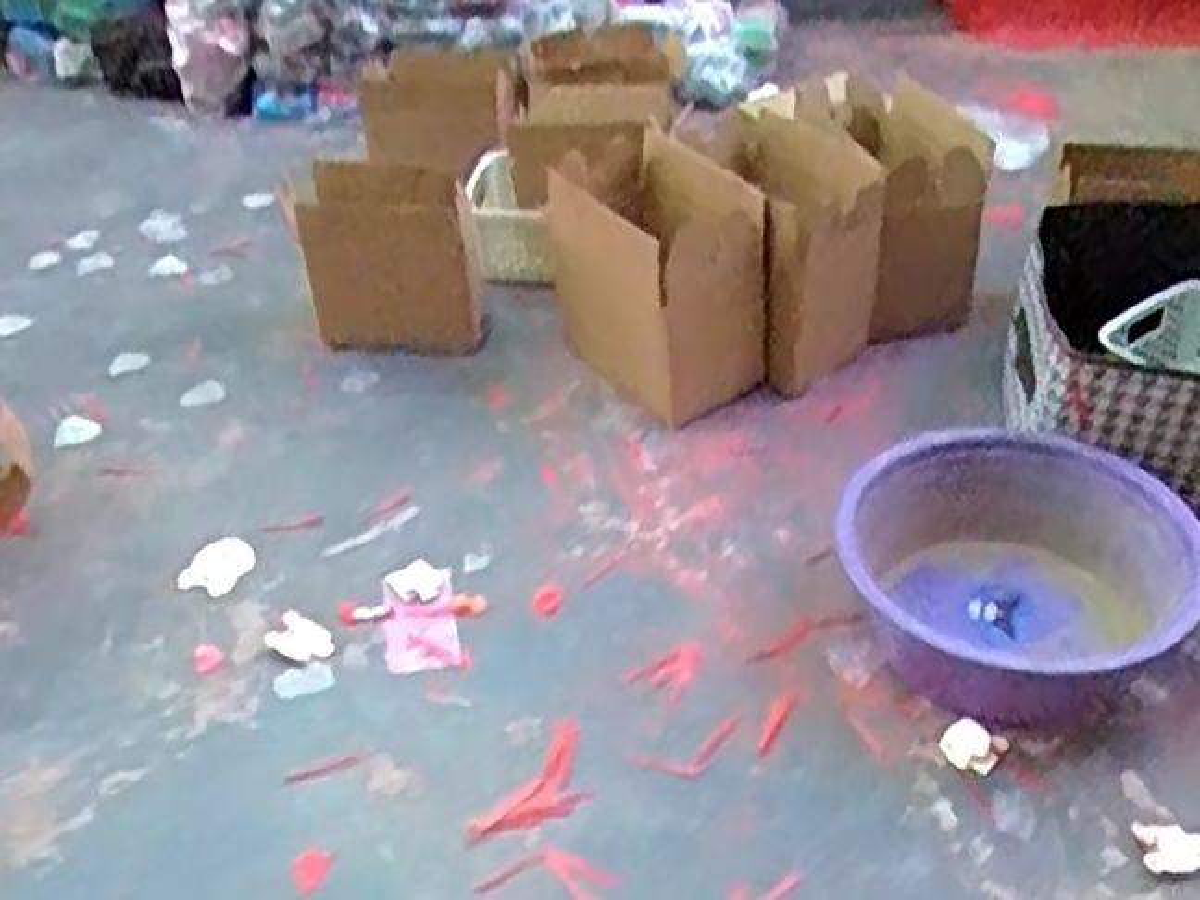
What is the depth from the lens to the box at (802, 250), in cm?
143.4
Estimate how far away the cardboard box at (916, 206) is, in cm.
147.3
